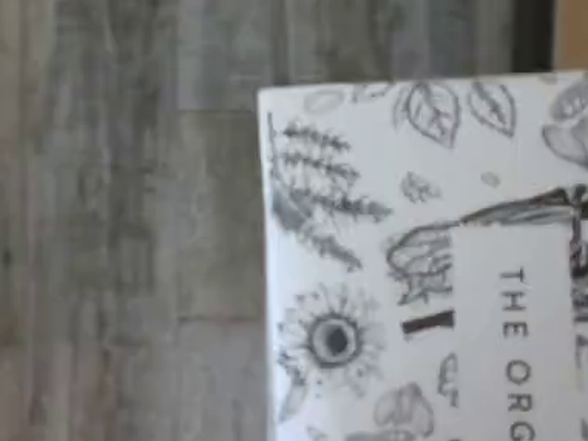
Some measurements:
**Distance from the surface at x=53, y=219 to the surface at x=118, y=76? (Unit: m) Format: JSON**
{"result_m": 0.073}

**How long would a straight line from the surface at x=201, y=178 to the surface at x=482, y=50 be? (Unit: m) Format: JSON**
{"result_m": 0.139}

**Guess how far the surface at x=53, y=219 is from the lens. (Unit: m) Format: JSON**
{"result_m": 0.429}

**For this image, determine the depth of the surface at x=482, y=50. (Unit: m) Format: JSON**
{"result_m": 0.424}

